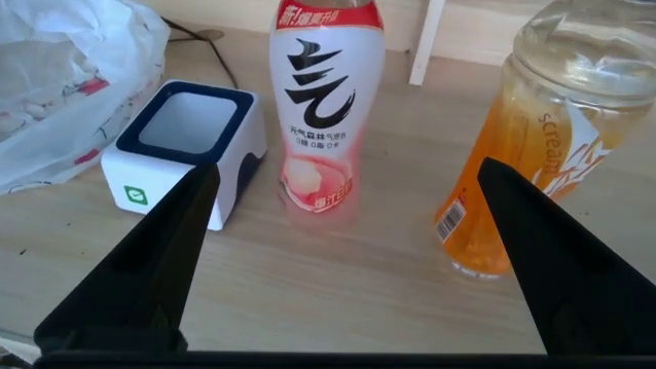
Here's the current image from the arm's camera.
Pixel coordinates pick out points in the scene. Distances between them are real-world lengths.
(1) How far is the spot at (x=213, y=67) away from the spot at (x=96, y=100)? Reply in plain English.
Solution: 7.3 in or so.
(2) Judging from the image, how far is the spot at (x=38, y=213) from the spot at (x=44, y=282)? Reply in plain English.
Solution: Roughly 2.9 in.
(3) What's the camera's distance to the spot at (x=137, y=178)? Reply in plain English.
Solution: About 9.9 in from the camera.
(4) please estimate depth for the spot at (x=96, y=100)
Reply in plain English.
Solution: Approximately 12.9 in.
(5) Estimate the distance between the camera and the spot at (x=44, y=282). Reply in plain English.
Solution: The spot at (x=44, y=282) sits about 9.6 in away.
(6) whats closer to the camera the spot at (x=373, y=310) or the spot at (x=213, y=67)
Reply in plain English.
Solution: Looks like the spot at (x=373, y=310).
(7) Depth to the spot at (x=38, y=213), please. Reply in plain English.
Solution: The camera is 11.2 in from the spot at (x=38, y=213).
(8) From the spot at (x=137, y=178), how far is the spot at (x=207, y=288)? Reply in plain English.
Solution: ~3.8 in
